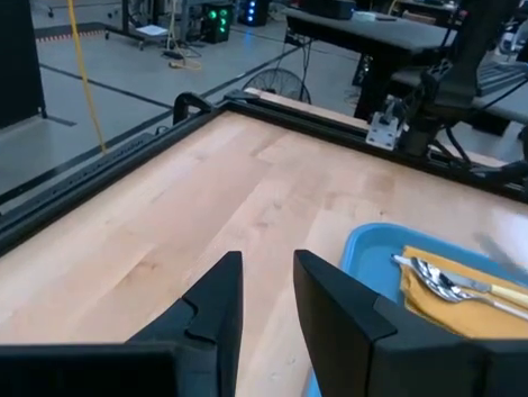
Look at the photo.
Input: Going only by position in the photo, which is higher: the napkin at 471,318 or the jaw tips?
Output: The jaw tips are higher in the photo.
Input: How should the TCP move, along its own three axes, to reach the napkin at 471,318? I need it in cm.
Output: You'd move 23.0 cm to the right, 18.1 cm down and 20.3 cm forward.
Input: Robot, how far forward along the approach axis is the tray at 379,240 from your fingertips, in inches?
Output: 12.2 in ahead.
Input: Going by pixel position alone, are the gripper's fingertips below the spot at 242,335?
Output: No.
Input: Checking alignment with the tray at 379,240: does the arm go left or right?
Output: Right, no doubt.
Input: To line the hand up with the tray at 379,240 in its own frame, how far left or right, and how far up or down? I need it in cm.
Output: To center the tray at 379,240 on the tool axis, the gripper moves 17.2 cm to the right and 14.7 cm down.
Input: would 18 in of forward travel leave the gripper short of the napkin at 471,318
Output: No
